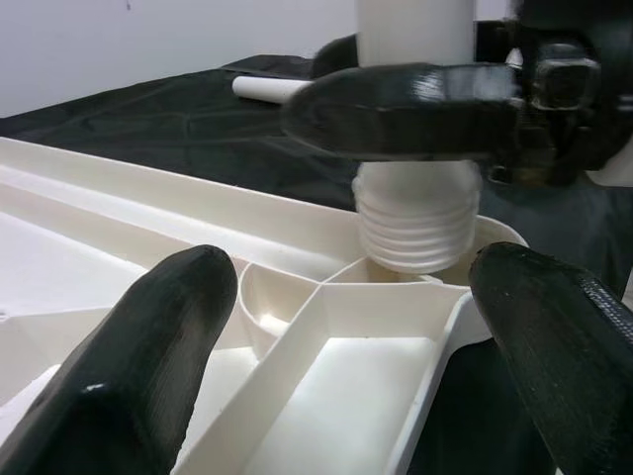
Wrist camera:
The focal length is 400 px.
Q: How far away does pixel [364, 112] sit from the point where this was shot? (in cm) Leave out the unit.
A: 10.0
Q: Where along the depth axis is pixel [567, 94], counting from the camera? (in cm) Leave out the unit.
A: 9.1
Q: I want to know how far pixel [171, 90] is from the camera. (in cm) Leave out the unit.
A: 49.2
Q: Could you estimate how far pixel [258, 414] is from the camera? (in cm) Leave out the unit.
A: 13.2
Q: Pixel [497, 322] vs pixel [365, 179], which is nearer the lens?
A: pixel [497, 322]
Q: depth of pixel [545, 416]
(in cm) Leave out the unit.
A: 7.0
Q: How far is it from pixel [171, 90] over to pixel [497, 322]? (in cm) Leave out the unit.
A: 50.1
